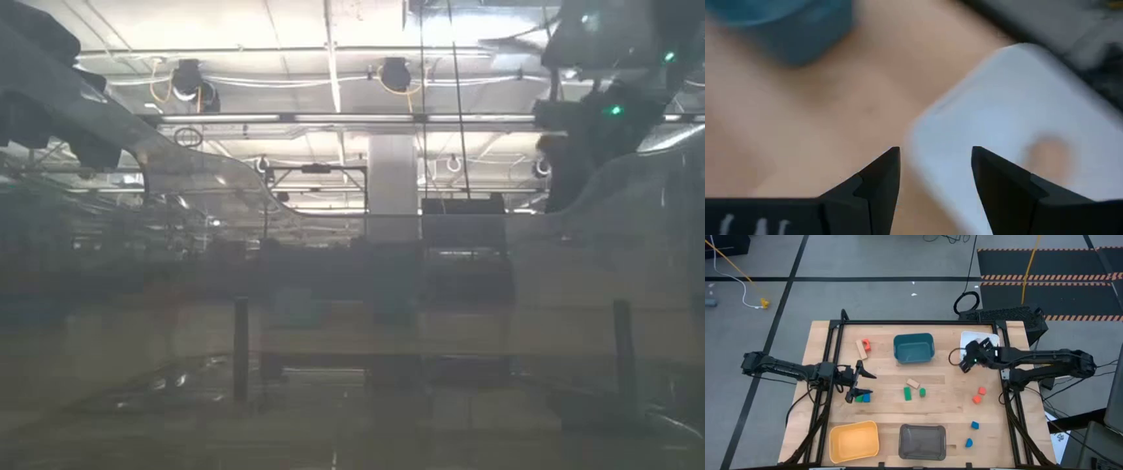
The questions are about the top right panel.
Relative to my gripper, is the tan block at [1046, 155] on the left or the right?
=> From what I can see, right.
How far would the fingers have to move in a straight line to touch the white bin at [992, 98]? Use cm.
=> I'd put it at 14.4 cm.
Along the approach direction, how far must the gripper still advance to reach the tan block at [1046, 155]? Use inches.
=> 3.3 in or so.
